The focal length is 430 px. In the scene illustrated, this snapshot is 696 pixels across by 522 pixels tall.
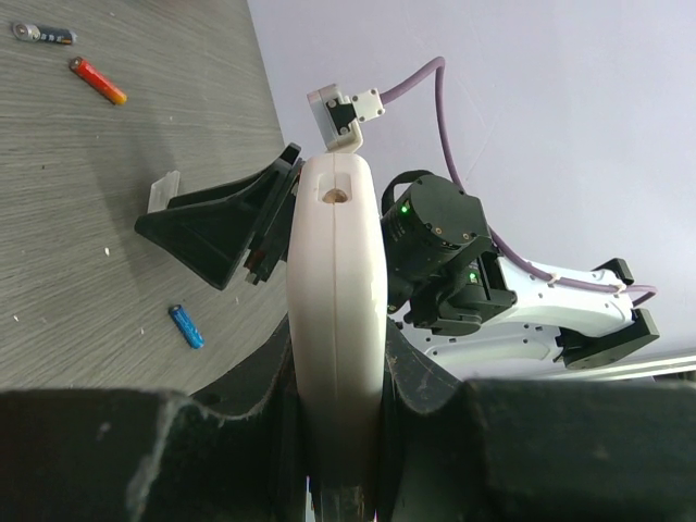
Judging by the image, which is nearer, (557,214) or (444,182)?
(444,182)

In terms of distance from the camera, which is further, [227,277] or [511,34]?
[511,34]

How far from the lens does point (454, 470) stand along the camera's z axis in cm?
3.8

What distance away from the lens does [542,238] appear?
0.78m

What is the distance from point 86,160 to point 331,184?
0.878 feet

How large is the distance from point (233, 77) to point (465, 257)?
0.44 meters

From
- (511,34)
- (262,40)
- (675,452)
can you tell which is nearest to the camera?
(675,452)

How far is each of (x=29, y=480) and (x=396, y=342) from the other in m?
0.09

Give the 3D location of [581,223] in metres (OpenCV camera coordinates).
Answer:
(0.418, -0.072, 0.763)

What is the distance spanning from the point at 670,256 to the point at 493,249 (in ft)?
1.90

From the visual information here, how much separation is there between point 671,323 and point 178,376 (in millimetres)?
864

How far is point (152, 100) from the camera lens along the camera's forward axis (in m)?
0.38

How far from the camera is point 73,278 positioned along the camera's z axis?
0.837ft

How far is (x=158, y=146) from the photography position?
372 mm

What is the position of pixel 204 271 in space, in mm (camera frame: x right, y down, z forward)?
(-105, 6, 310)

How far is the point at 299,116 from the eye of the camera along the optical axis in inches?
30.61

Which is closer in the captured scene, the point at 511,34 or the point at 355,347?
the point at 355,347

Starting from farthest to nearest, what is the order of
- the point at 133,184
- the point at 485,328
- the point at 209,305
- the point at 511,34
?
the point at 511,34, the point at 485,328, the point at 209,305, the point at 133,184

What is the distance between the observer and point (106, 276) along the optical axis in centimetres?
28.2

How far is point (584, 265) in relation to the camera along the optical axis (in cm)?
77.9

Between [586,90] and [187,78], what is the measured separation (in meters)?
0.63

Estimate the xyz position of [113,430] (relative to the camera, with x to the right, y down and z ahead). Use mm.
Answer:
(-18, 12, 31)

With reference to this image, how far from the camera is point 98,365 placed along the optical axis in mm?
261
